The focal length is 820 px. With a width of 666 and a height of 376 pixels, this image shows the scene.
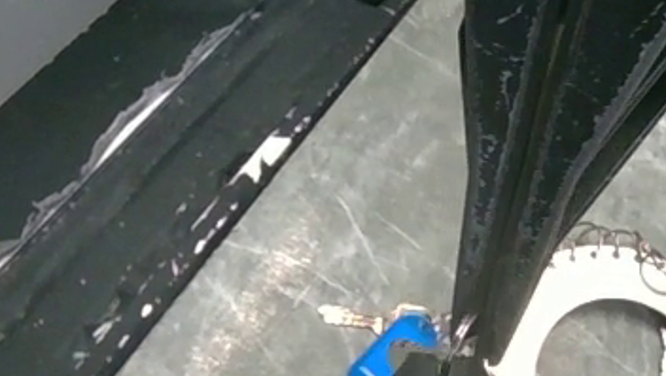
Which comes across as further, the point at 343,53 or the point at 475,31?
the point at 343,53

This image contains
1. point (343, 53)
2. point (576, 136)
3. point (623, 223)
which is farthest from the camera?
point (343, 53)

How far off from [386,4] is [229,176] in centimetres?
14.1

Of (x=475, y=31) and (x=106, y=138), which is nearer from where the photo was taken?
(x=475, y=31)

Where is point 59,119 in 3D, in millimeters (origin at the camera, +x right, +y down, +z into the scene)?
(-123, -30, 410)

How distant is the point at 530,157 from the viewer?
136mm

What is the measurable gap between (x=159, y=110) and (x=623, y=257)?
0.772ft

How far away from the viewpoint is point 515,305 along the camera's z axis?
14.6 cm

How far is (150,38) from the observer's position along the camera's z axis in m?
0.441

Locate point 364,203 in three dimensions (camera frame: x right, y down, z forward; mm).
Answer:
(16, 8, 403)

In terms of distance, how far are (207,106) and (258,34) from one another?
0.053m

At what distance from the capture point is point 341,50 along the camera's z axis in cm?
45.2

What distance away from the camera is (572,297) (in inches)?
14.59

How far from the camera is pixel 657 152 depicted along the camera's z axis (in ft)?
1.417

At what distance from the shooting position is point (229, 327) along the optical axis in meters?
0.363

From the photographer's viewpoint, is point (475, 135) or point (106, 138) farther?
point (106, 138)

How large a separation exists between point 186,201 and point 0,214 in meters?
0.076

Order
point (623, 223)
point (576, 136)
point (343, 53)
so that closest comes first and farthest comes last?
point (576, 136) → point (623, 223) → point (343, 53)

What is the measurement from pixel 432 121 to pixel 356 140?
0.042m

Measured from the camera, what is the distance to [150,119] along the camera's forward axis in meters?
0.417

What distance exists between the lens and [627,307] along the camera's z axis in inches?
14.94

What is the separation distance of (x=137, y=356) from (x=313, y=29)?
0.199 meters

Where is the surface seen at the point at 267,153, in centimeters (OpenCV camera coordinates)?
(-3.0, -1.6, 41.4)
